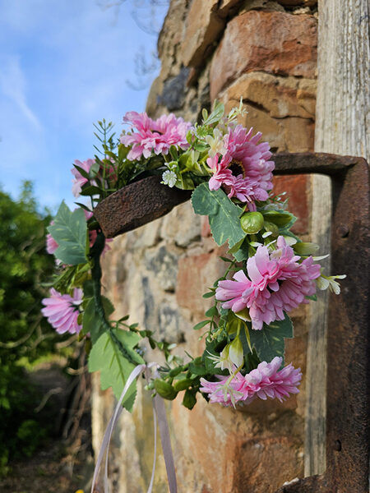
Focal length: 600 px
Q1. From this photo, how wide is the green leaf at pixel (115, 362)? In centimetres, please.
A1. 4.4

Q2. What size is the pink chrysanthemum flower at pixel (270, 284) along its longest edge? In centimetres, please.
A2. 6.6

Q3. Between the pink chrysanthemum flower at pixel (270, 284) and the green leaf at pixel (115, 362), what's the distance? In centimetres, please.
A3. 16.9

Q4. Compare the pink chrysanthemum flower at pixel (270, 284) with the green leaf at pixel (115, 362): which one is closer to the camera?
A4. pink chrysanthemum flower

